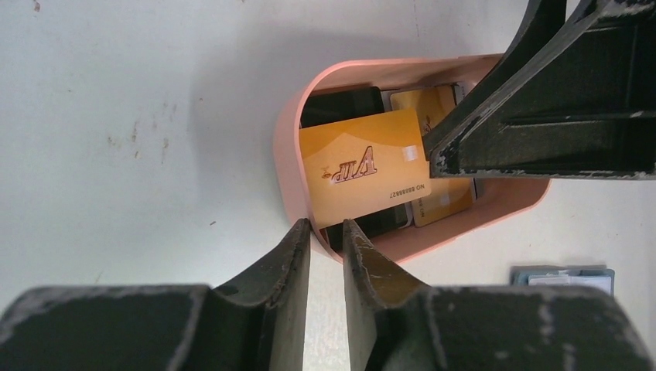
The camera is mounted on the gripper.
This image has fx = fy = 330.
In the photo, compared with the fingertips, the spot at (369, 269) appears lower.
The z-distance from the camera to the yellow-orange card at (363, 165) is 18.8 cm.
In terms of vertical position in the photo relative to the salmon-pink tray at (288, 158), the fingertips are further down.
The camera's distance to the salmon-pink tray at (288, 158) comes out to 15.1 cm.
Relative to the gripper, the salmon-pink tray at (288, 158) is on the left.
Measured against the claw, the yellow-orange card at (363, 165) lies right.
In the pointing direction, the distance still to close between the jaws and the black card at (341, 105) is 7.0 cm.
